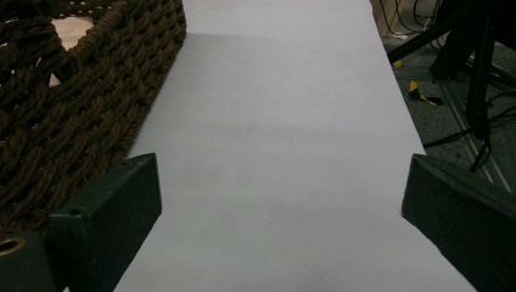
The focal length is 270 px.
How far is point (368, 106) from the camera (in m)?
0.210
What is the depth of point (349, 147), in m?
0.184
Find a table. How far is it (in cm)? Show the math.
Position in the image: (280, 122)
Opposite edges: (133, 146), (421, 146)
Apparent size = 421 - 133 = 288 px
True size ≈ 20.4 cm
Distance from the camera = focal length * true size / apparent size = 270 * 20.4 / 288 = 19.1 cm
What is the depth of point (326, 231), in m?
0.147
